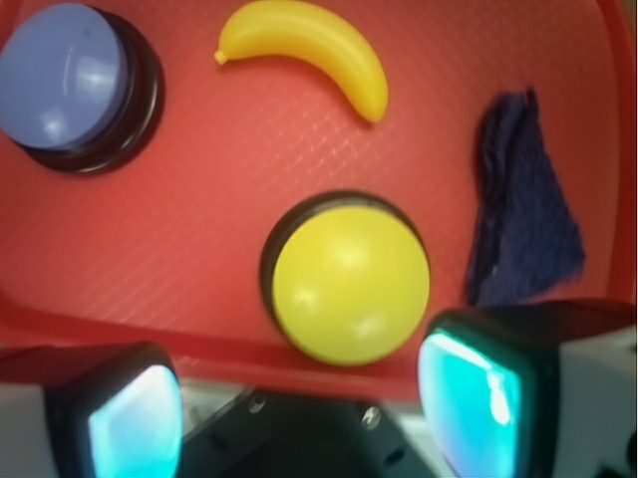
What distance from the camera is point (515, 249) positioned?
6.55 inches

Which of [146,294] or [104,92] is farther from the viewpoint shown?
[146,294]

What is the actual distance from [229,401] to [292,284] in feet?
0.267

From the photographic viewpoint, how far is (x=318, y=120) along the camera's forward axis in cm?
17.4

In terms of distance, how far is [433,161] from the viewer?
0.582ft

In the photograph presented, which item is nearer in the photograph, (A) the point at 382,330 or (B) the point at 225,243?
(A) the point at 382,330

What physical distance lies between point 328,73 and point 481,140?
89mm

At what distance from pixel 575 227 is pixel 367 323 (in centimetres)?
12.9

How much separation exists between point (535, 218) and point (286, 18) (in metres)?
0.159

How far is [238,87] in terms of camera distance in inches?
6.74

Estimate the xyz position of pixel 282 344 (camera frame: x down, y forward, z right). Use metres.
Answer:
(0.055, 0.180, -0.011)

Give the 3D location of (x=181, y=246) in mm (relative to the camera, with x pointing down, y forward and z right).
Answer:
(1, 175, -65)

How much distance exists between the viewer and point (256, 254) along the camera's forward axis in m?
0.177

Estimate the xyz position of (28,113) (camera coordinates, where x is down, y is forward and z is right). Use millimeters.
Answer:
(-60, 137, -125)

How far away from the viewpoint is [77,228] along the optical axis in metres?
0.173

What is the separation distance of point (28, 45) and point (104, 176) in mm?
70

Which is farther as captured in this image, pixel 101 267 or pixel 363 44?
pixel 101 267

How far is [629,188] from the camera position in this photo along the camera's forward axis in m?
0.181

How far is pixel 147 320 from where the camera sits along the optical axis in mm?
177

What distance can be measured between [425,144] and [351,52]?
0.063 metres

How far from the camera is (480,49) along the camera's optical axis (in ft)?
0.574
